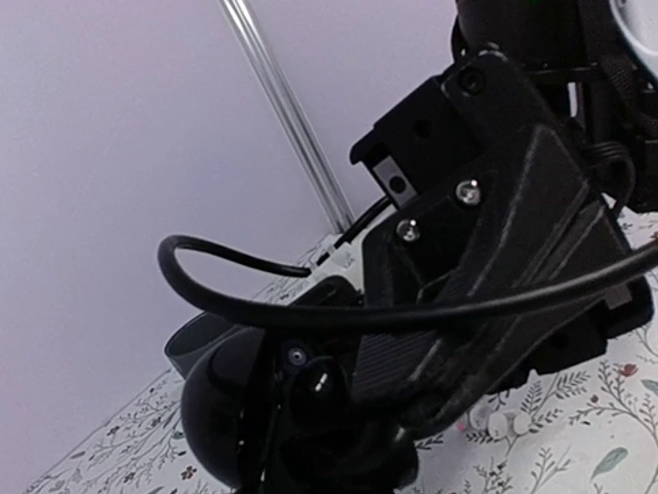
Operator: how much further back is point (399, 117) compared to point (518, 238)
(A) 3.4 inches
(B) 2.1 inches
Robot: B
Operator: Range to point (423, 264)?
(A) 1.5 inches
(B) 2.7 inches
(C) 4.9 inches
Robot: C
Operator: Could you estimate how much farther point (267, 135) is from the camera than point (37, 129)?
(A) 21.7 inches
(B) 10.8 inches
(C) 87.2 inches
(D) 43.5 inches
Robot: B
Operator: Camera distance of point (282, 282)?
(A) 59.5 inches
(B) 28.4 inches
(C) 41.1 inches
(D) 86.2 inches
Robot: B
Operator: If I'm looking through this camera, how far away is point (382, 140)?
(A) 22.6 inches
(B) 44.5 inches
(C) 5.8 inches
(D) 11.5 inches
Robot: C
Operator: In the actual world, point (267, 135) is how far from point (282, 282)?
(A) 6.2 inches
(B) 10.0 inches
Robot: B
